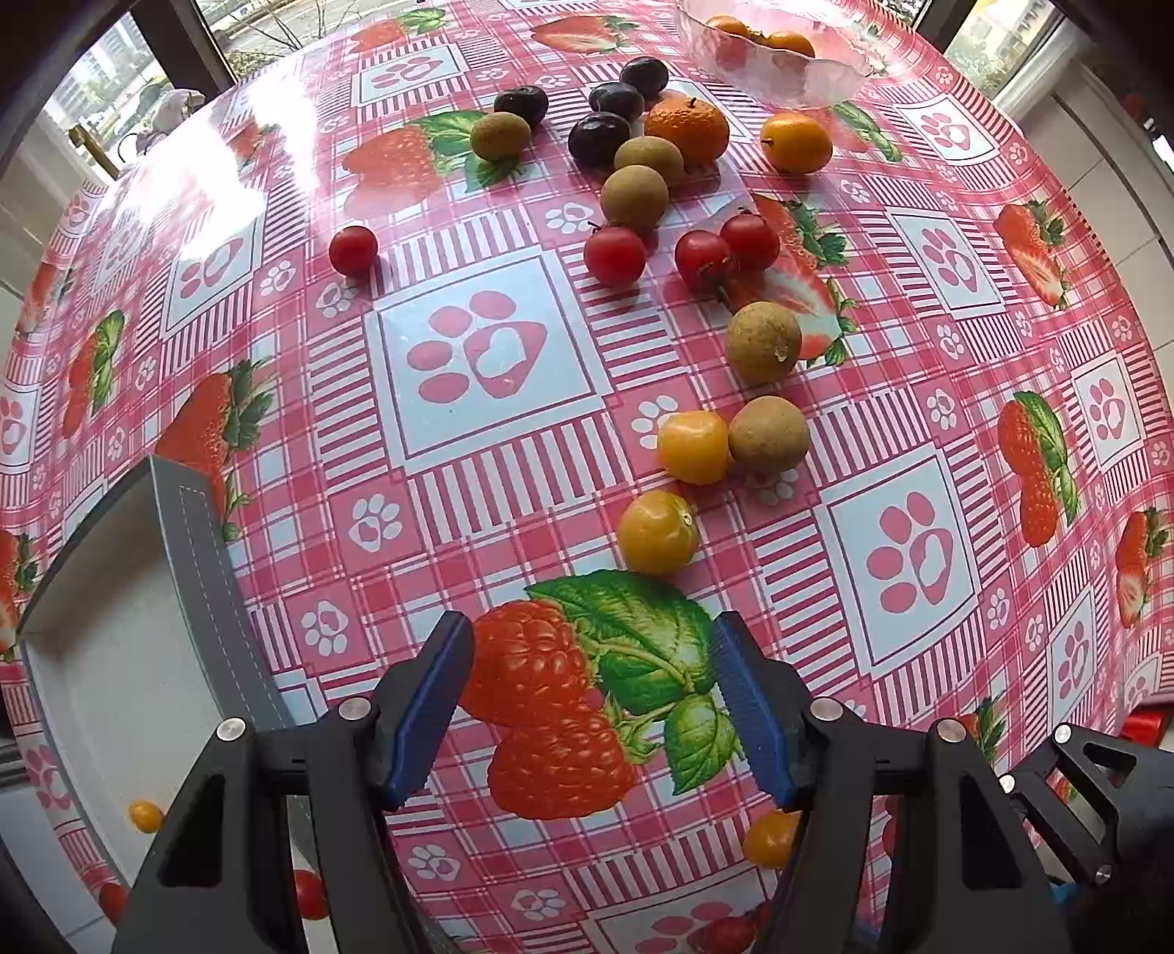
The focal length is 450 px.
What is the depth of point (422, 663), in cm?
8.6
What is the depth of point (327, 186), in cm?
15.6
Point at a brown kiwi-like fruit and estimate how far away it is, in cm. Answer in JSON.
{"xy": [768, 432], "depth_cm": 12.3}
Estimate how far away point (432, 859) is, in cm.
11.8
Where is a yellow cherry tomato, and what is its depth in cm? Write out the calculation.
Pixel: (658, 534)
Opposite edges: (647, 492), (668, 574)
Span in pixels = √((668 - 647)² + (574 - 492)²) = 85 px
Actual span ≈ 2.4 cm
Depth = focal length × actual span / span in pixels = 450 × 2.4 / 85 = 12.7 cm
